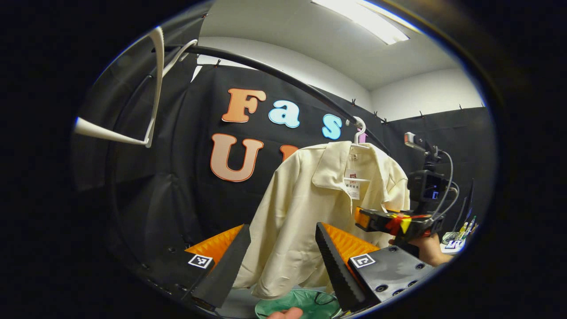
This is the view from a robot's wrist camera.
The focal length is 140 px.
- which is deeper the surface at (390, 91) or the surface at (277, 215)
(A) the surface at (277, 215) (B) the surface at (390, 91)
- (B)
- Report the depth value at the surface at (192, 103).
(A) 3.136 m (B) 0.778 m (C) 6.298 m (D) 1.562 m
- (B)
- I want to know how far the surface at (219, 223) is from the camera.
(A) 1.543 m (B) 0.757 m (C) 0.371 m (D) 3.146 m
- (B)
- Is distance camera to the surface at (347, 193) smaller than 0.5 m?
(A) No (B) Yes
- (B)
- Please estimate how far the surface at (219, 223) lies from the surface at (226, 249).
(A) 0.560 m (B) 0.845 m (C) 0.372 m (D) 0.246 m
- (B)
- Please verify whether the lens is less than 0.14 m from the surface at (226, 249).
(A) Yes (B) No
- (A)
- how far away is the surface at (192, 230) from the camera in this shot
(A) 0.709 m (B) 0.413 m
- (A)
